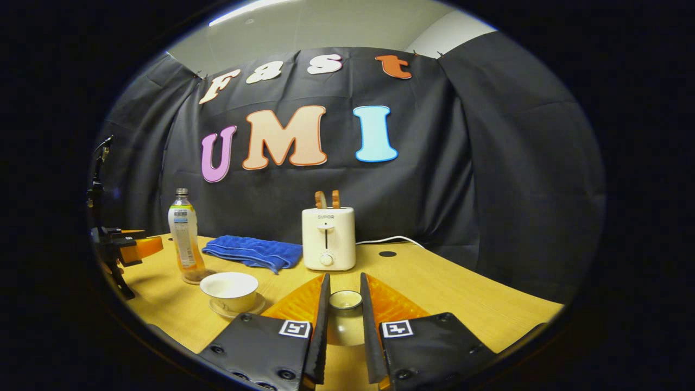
Find the depth of the surface at (362, 304). (in inches)
=> 4 inches.
How far away from the viewer does the teacup lid @ (345, 317) sit? (in inches)
=> 4 inches.
What's the as-the-crow-flies distance from the teacup lid @ (345, 317) to the surface at (212, 214)? (in inches)
=> 37 inches.
how far apart the surface at (362, 304) and the surface at (352, 161)
(in inches)
=> 26 inches.
Is the surface at (352, 161) more distant from the camera than 20 inches?
=> Yes.
